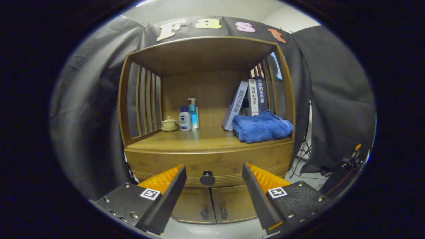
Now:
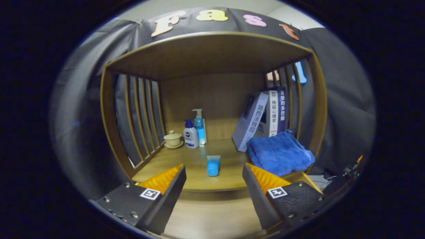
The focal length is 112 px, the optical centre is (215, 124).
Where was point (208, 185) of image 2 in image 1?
[195, 146]
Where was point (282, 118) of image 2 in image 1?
[261, 101]
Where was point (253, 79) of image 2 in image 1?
[239, 76]
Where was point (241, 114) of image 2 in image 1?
[229, 103]
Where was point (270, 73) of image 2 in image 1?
[252, 70]
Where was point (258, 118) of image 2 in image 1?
[240, 100]
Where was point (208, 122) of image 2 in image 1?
[201, 110]
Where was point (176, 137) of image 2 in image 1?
[172, 121]
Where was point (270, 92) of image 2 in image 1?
[249, 80]
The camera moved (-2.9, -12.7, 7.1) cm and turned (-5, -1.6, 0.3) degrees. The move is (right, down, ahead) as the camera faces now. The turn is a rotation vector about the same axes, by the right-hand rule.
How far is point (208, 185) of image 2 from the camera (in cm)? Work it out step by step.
Same point in image 1: (195, 146)
Lens distortion: too large to triangulate
Depth by eye ≈ 23.5 cm
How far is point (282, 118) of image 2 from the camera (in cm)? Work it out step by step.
Same point in image 1: (261, 101)
Lens distortion: too large to triangulate
Depth by eye ≈ 35.3 cm
